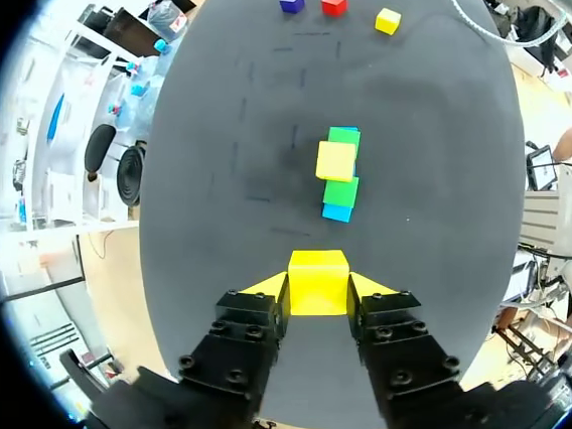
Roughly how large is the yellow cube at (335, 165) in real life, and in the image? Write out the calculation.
Real size ≈ 3.2 cm
Endpoints: (334, 180), (337, 142)
Size in the image = √((337 − 334)² + (180 − 142)²) = 38 px
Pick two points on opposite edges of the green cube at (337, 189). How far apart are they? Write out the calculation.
Real size ≈ 3.0 cm
Endpoints: (325, 187), (356, 192)
Size in the image = √((356 − 325)² + (192 − 187)²) = 31 px
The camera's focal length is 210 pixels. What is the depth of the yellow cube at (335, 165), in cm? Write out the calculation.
Distance = focal length × real size ÷ size in the image = 210 × 3.2 ÷ 38 = 17.7 cm
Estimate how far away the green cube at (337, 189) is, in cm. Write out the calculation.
Distance = focal length × real size ÷ size in the image = 210 × 3.0 ÷ 31 = 20.3 cm
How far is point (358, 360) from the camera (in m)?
0.255
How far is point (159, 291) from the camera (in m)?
0.294
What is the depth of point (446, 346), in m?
0.238
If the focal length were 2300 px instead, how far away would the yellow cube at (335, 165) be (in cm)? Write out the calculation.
Distance = focal length × real size ÷ size in the image = 2300 × 3.2 ÷ 38 = 193.7 cm
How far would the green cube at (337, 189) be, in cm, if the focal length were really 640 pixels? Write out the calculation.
Distance = focal length × real size ÷ size in the image = 640 × 3.0 ÷ 31 = 61.9 cm
